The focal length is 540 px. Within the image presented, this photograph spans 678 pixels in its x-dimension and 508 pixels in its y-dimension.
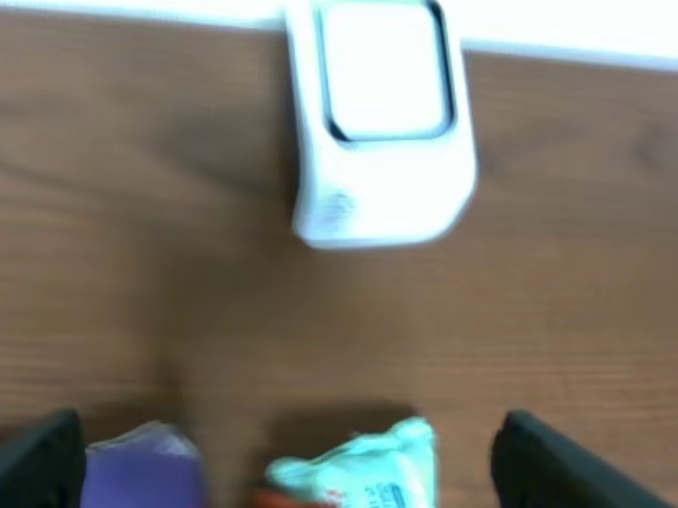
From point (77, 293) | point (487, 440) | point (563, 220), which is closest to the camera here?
point (77, 293)

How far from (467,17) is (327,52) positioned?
6.68 inches

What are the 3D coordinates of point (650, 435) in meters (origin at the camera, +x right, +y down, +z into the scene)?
(0.170, 0.100, 0.312)

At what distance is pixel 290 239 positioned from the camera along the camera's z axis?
0.30 m

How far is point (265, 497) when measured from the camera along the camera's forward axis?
22.3 cm

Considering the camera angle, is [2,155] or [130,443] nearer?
[130,443]

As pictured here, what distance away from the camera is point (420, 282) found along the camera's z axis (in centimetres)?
31.5

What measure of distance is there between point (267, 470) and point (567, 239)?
23.5 centimetres

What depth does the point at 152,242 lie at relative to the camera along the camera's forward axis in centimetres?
28.1

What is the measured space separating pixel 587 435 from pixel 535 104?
230 mm

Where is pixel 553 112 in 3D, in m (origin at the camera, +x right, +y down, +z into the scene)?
(0.155, -0.103, 0.406)

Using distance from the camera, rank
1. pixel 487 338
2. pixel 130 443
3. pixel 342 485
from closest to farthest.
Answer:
pixel 130 443
pixel 342 485
pixel 487 338

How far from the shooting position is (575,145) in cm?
39.7

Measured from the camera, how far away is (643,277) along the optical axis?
0.36 metres

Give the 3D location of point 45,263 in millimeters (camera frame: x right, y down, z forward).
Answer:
(-148, 5, 260)

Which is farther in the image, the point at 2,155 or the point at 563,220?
the point at 563,220

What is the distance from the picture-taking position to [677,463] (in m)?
0.31

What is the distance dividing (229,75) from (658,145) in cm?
31.7

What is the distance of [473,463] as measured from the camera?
27.8 centimetres

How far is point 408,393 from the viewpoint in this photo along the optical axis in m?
0.28

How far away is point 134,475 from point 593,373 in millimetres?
254

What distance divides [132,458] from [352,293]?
0.483 feet

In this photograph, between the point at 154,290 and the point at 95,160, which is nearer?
the point at 154,290
